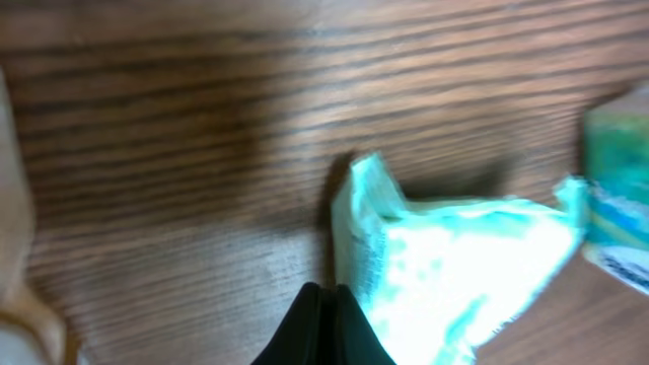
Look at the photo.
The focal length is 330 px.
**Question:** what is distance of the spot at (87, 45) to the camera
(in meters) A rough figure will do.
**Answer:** It's about 0.08 m away.

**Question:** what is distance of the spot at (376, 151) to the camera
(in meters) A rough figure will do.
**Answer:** It's about 0.11 m away.

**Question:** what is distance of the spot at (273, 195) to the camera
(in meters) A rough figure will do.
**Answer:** It's about 0.10 m away.

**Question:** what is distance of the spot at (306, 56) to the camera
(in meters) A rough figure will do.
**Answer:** It's about 0.09 m away.

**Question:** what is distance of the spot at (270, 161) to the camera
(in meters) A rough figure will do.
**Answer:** It's about 0.10 m away.

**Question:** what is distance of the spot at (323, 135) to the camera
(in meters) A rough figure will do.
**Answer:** It's about 0.10 m away.

